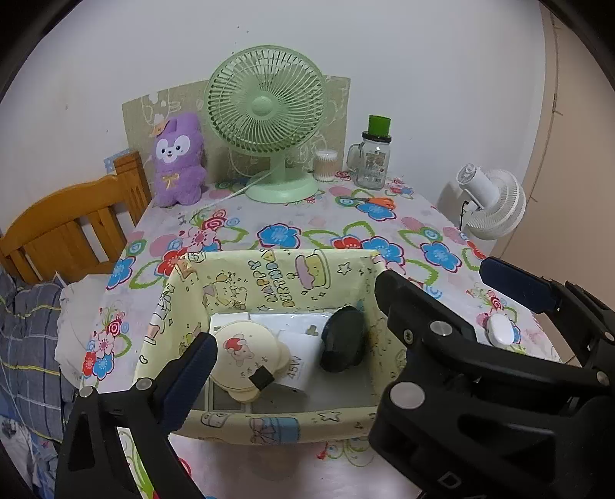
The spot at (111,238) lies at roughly 527 millimeters from the camera.
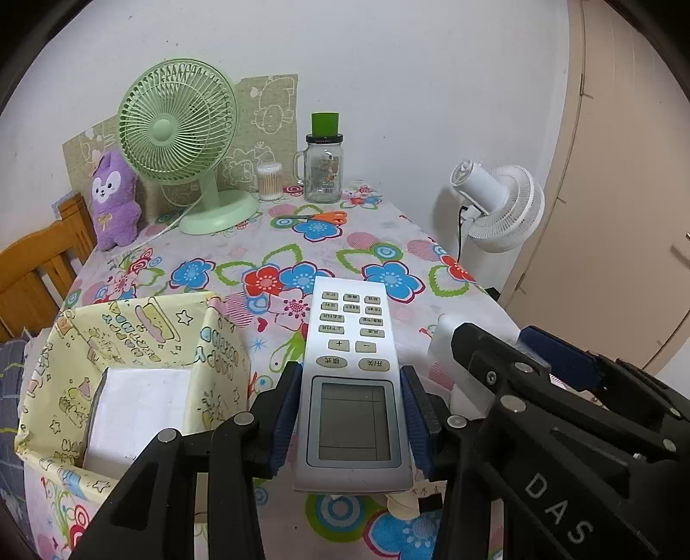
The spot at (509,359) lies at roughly 83 millimeters from the camera.
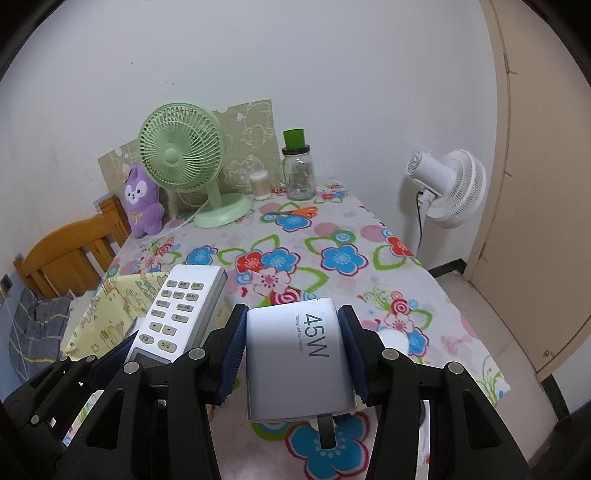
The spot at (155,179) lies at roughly 450 millimeters from the camera.
